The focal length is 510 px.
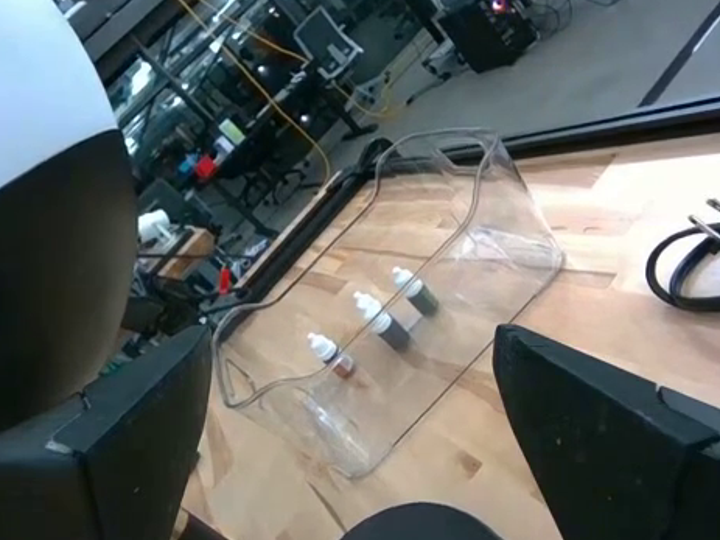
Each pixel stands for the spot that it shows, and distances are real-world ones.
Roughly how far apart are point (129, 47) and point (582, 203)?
4.18 meters

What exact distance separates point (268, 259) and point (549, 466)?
733 millimetres

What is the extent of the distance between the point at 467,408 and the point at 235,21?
4.42 m

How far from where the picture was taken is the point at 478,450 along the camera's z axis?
12.04 inches

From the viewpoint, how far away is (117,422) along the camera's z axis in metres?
0.06

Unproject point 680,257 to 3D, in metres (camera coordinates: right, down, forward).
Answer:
(0.183, -0.007, 0.305)

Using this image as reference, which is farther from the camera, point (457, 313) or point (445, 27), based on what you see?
point (445, 27)

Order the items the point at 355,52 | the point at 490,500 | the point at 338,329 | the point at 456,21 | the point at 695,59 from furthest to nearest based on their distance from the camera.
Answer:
the point at 355,52
the point at 456,21
the point at 695,59
the point at 338,329
the point at 490,500

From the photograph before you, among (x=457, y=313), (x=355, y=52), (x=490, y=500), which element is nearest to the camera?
(x=490, y=500)

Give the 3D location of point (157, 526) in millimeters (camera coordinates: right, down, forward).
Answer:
(-31, 40, 76)

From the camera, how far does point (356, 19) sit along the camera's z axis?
4.58 m

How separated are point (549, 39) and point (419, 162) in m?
3.00

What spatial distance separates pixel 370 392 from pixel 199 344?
13.35 inches

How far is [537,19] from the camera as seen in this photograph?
336.3cm

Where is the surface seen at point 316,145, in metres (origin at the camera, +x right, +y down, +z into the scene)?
(-0.395, -1.112, 4.510)

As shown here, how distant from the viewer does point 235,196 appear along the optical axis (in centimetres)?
430.3

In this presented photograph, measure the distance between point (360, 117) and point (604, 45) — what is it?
2.43 m

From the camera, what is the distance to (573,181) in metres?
0.43

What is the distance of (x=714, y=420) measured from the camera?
0.239ft

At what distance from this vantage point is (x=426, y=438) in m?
0.34

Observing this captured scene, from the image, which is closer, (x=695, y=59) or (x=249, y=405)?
(x=249, y=405)

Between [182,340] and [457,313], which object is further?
[457,313]

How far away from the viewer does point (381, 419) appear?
385mm
